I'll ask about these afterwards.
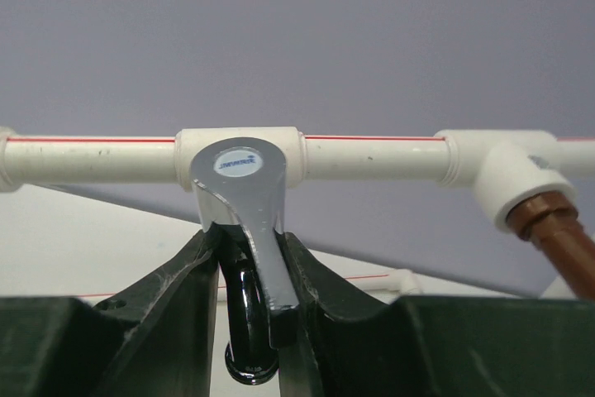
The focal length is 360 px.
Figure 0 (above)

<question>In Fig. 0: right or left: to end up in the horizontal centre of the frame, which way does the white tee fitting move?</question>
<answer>left</answer>
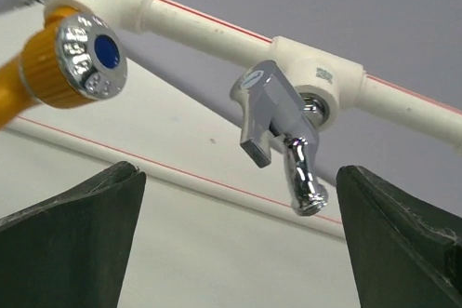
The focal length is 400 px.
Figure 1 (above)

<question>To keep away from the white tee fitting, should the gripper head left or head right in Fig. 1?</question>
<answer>right</answer>
